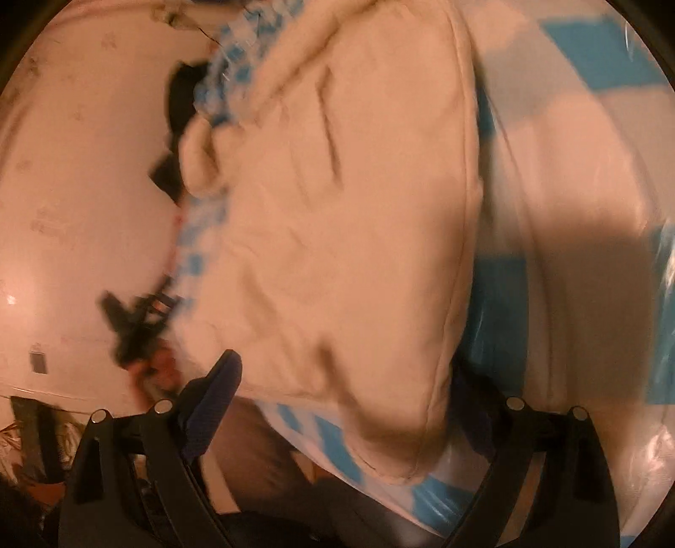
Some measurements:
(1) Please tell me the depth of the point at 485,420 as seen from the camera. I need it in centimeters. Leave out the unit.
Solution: 6.8
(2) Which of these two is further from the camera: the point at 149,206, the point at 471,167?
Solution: point at 149,206
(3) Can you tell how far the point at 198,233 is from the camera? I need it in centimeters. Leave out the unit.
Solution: 60.5
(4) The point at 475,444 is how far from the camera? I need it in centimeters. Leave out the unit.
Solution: 7.2
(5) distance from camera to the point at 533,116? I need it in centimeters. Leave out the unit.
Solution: 6.8
